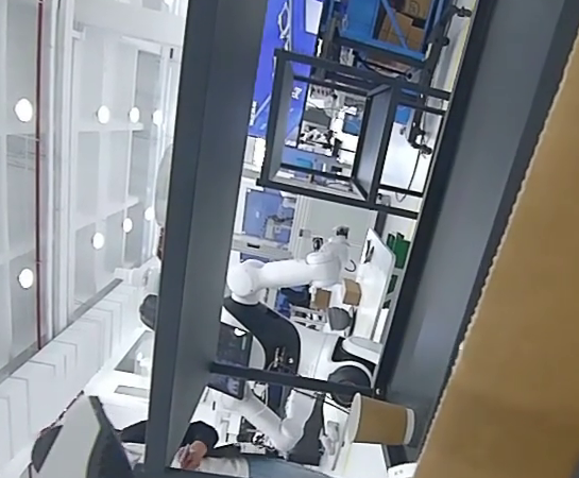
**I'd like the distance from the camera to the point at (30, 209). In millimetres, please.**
About 5605 millimetres.

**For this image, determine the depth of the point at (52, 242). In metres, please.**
About 5.456 metres.

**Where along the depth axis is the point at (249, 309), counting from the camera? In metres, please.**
About 1.590 metres.

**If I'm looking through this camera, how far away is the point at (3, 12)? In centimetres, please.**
About 523.0 centimetres.

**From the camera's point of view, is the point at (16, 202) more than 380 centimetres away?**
Yes.

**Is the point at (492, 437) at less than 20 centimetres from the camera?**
Yes.

